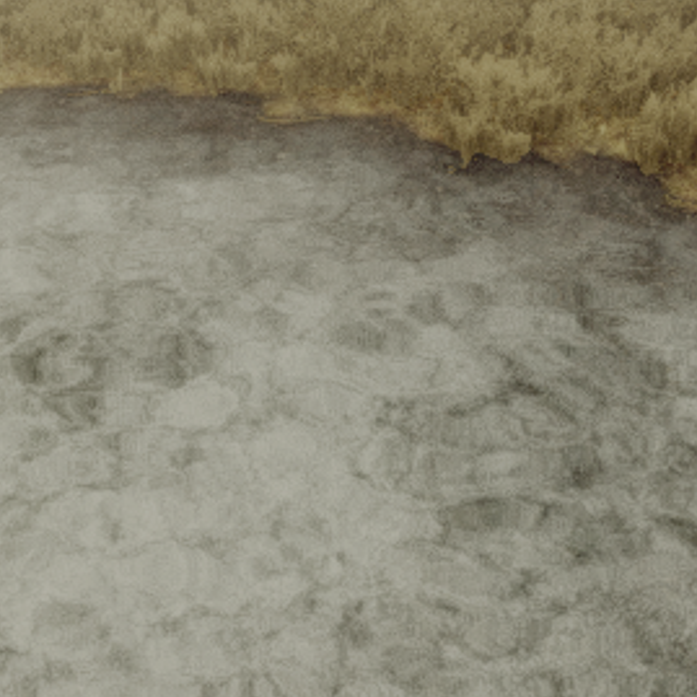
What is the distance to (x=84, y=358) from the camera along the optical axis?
12.9 ft

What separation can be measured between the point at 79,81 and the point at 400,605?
4409 mm

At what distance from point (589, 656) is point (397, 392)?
126cm

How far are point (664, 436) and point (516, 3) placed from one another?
3802 mm

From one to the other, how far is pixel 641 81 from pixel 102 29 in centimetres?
368

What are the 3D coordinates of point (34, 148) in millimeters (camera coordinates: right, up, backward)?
(-2088, 1326, -5139)

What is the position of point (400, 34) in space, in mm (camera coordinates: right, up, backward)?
(350, 2231, -5817)

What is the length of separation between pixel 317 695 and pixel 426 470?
41.1 inches

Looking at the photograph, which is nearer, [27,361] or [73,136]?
[27,361]

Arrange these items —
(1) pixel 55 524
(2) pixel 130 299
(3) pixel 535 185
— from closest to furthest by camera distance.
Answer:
(1) pixel 55 524 < (2) pixel 130 299 < (3) pixel 535 185

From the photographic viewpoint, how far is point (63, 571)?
3.18m

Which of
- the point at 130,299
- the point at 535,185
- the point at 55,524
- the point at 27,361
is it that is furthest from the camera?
the point at 535,185

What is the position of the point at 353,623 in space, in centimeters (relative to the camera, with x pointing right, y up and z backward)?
(-2, -96, -318)

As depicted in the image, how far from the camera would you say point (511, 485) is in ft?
12.0

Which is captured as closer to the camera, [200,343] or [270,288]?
[200,343]

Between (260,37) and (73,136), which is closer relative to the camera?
(73,136)

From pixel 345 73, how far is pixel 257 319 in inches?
92.6

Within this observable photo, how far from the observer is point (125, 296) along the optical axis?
4253 millimetres

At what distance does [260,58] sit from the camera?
19.1 ft

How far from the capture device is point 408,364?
13.4 ft

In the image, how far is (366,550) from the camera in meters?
3.41

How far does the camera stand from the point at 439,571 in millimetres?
3380

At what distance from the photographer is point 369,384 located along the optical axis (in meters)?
3.99
